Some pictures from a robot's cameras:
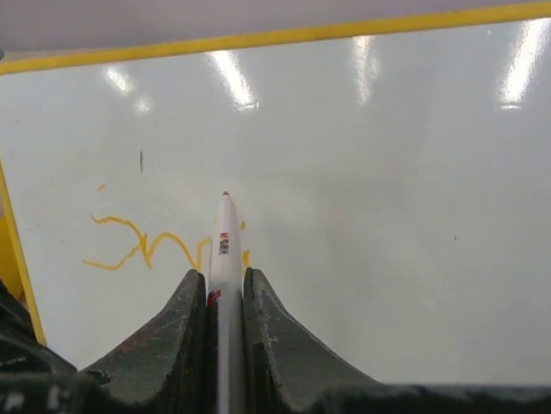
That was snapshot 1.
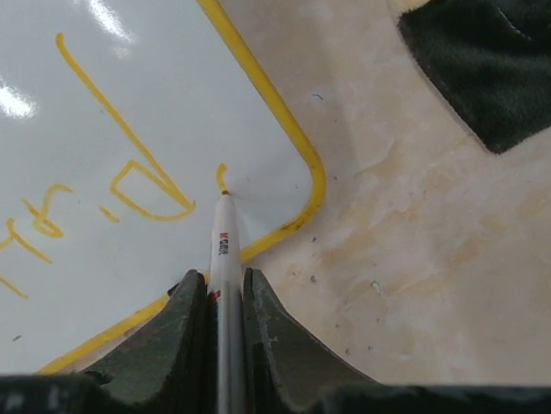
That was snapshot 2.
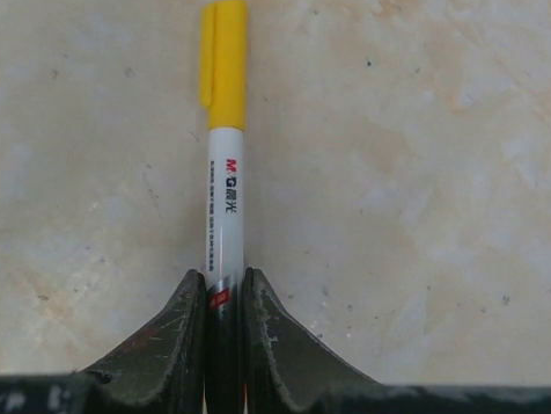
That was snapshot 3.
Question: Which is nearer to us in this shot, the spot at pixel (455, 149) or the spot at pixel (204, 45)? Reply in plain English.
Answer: Of the two, the spot at pixel (455, 149) and the spot at pixel (204, 45), the one nearest the camera is the spot at pixel (204, 45).

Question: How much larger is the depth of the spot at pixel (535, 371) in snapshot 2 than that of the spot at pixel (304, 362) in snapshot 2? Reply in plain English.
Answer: The additional distance from the camera to the spot at pixel (535, 371) in snapshot 2, beyond the spot at pixel (304, 362) in snapshot 2, is 122 mm.

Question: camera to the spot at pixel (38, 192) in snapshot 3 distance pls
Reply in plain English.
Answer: The spot at pixel (38, 192) in snapshot 3 has a depth from the camera of 149 mm.

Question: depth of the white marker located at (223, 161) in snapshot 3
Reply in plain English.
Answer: The white marker located at (223, 161) in snapshot 3 is at a depth of 137 mm.

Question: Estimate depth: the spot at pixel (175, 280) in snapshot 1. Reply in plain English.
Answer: From the lens, the spot at pixel (175, 280) in snapshot 1 is about 273 mm away.

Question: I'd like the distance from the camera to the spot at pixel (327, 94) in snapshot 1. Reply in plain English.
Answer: From the lens, the spot at pixel (327, 94) in snapshot 1 is about 218 mm away.

